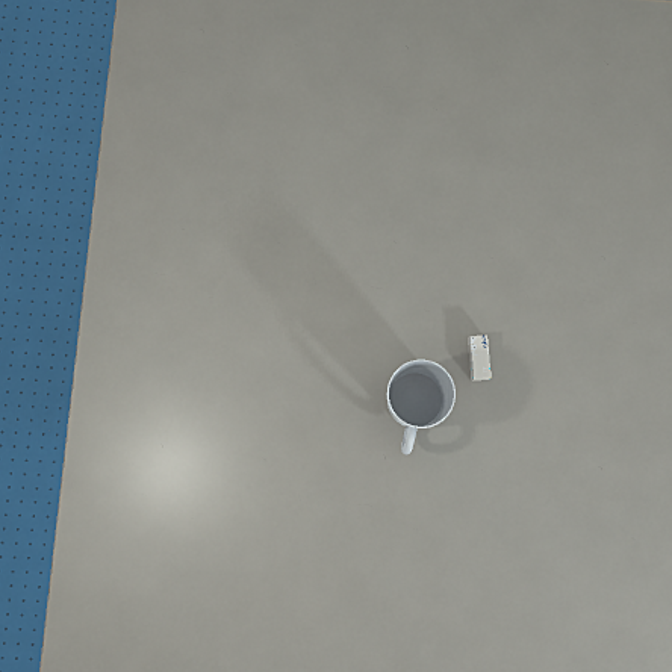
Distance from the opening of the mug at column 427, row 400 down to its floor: 89 mm
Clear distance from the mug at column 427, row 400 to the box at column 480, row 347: 37 mm
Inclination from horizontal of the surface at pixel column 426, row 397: 0°
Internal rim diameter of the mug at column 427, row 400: 70 mm
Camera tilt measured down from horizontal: 82°
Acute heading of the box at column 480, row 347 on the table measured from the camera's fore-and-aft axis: 1°
